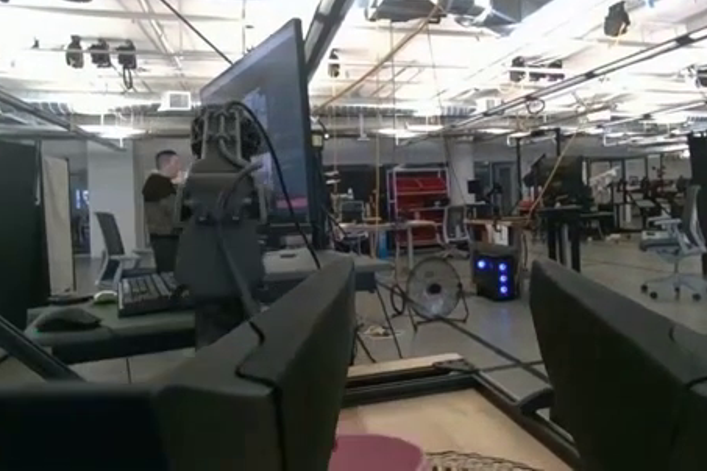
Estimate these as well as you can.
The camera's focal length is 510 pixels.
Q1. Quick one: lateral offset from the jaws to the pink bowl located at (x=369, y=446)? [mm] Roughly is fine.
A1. 41 left

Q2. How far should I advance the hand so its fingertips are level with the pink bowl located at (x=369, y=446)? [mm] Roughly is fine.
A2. 280

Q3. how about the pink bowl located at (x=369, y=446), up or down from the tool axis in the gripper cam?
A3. down

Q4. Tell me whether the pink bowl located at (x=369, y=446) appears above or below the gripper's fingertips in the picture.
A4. below

